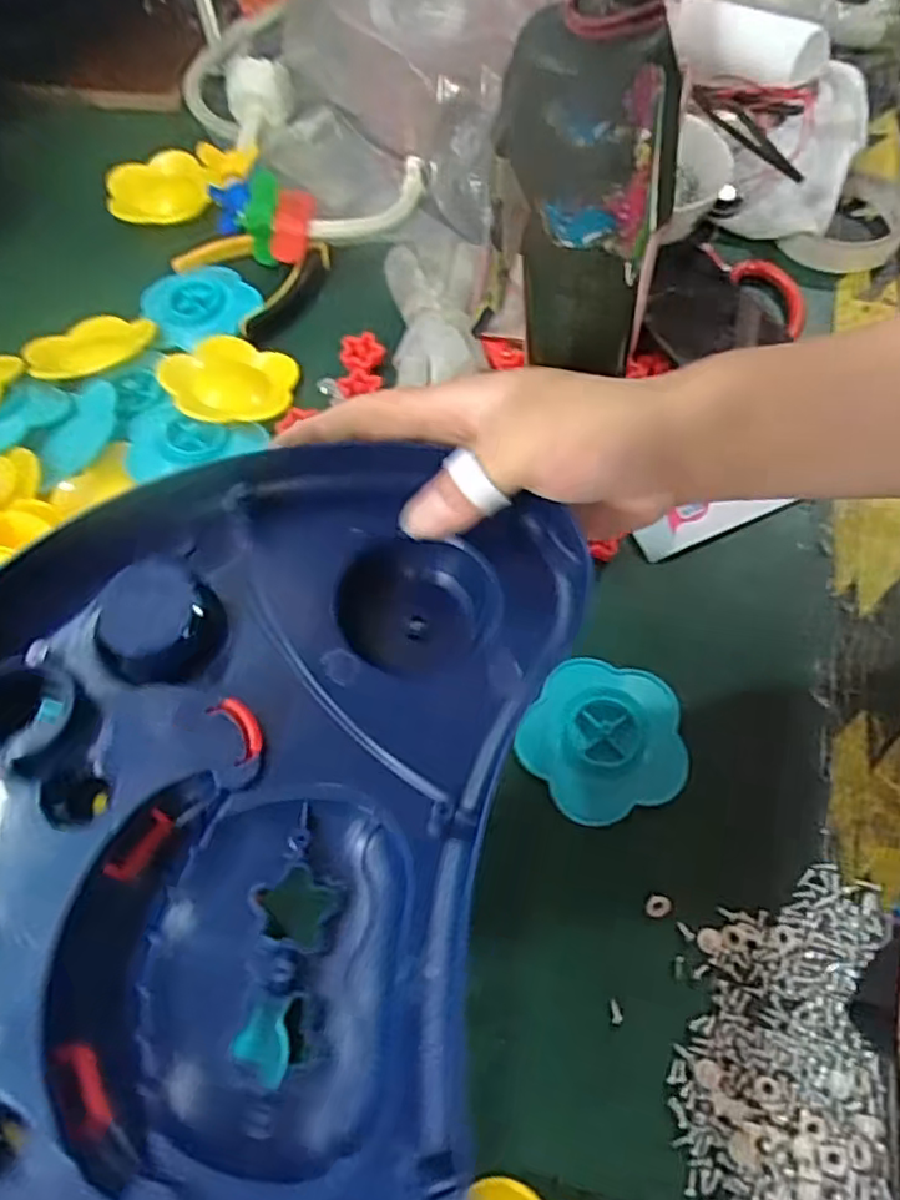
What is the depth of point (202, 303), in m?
0.52
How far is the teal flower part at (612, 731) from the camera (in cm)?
37.8
